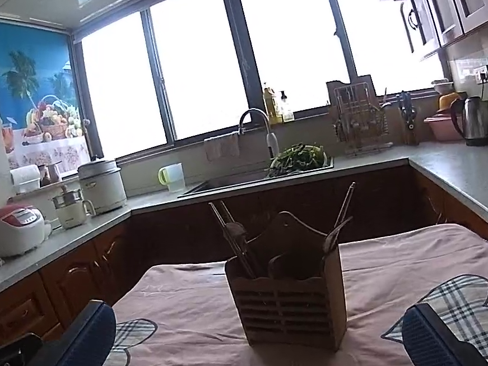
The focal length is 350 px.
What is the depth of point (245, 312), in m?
0.48
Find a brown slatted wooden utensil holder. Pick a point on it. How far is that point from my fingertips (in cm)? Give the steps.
Where the fingertips would meet: pixel (259, 298), depth ≈ 12.9 cm
Brown slatted wooden utensil holder: pixel (275, 308), depth ≈ 45.6 cm
Forward = object depth − fingertip depth = 45.6 − 12.9 = 32.7 cm
Right of the fingertips ≈ 2.5 cm
Down from the fingertips ≈ 10.7 cm
Distance = √(forward² + right² + down²) = √(32.7² + 2.5² + 10.7²) = 34.5 cm
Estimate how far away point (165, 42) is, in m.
2.28
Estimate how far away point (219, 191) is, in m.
1.65
